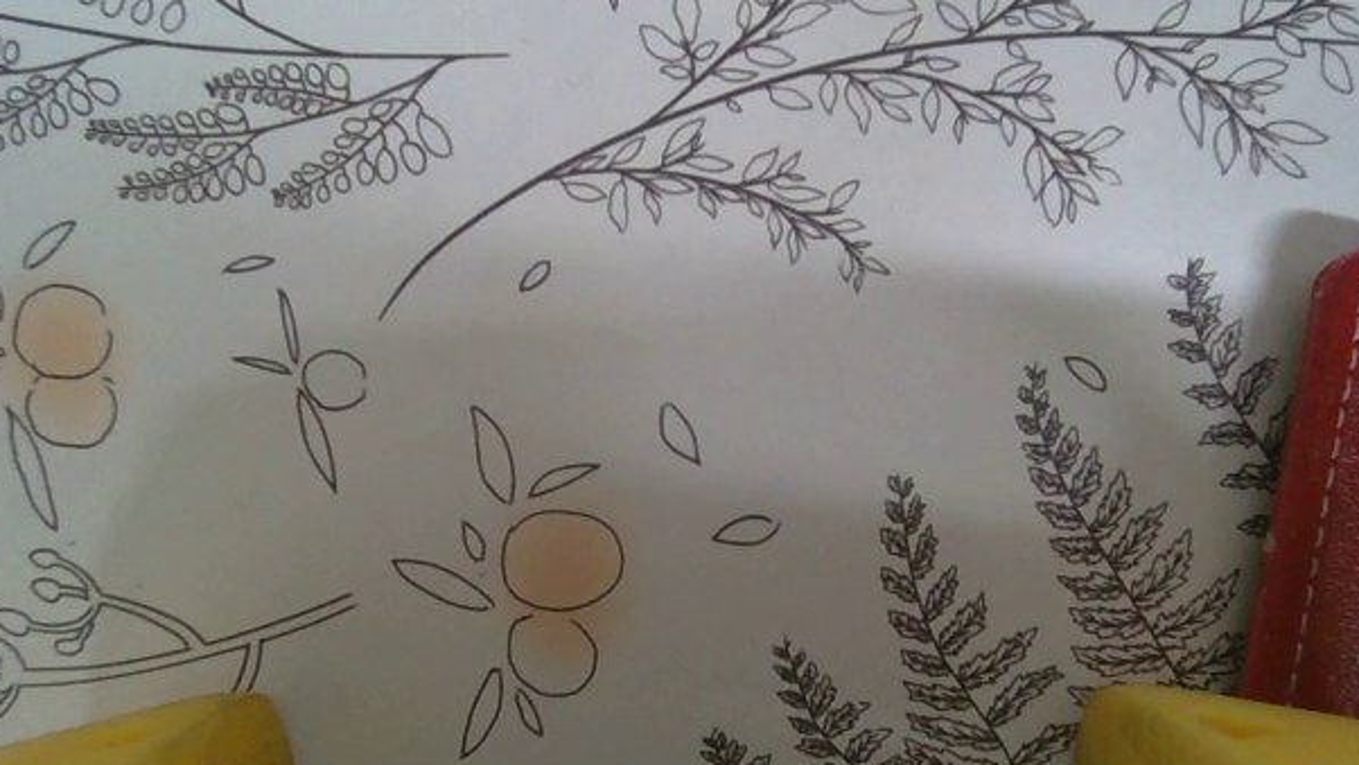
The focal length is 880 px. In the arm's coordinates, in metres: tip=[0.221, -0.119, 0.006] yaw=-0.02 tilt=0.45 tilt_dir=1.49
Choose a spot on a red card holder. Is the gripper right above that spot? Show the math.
Red card holder: at (1333, 605)
Spot straight below the gripper: (713, 720)
Offset right in the picture ≈ 0.061 m
Offset up in the picture ≈ 0.013 m
Picture right, in the arm's axes = (cos(yaw), sin(yaw)) = (cos(-0.02), sin(-0.02)) = (1.000, -0.020)
Picture up, in the arm's axes = (-sin(yaw), cos(yaw)) = (0.020, 1.000)
Move = offset right × picture right + offset up × picture up = 0.061 × (1.000, -0.020) + 0.013 × (0.020, 1.000) = (0.061, 0.012) m
New position = tip + move = (0.221, -0.119) + (0.061, 0.012) = (0.282, -0.107) m
Length of the move = √(0.061² + 0.012²) = 0.062 m
Lined up (within 0.02 m)? 0.062 ≥ 0.02, so no
